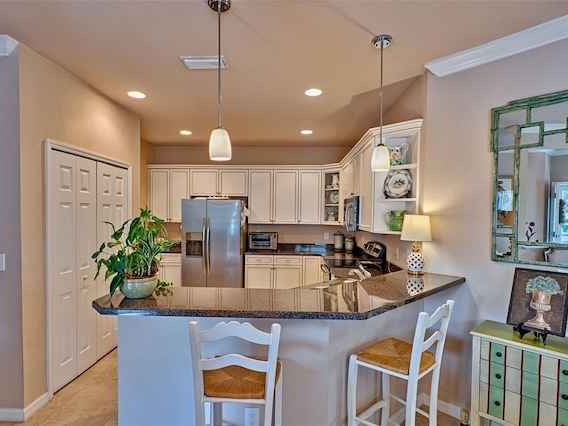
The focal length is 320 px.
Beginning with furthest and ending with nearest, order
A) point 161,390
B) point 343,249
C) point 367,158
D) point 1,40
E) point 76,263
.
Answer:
point 343,249, point 367,158, point 76,263, point 1,40, point 161,390

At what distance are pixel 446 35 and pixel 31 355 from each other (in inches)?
137

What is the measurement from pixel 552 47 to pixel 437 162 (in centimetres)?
90

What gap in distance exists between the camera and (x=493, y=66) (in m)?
2.14

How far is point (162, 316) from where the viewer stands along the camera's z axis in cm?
154

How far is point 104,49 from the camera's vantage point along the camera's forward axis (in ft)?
7.06

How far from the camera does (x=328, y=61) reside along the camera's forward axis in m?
2.31

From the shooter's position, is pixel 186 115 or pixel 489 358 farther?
pixel 186 115

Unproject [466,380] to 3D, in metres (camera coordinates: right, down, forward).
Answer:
(1.27, 1.17, 2.24)

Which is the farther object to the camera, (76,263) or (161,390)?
(76,263)

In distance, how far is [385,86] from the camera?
2.77 meters

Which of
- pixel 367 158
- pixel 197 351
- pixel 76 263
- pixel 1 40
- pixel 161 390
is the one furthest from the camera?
pixel 367 158

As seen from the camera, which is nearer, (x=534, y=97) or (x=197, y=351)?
(x=197, y=351)

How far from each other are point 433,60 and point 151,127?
3.39 meters

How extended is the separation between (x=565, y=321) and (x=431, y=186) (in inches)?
44.4

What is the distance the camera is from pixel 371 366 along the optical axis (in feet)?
5.46

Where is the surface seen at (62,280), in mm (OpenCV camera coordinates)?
(-1748, 533, 2490)

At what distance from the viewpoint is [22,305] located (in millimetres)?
2146

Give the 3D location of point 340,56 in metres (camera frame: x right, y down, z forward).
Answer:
(0.40, -1.10, 2.24)

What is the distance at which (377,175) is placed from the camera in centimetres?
287

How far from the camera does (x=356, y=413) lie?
1839mm

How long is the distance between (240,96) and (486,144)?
2080 mm

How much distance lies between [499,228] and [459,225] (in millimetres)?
249
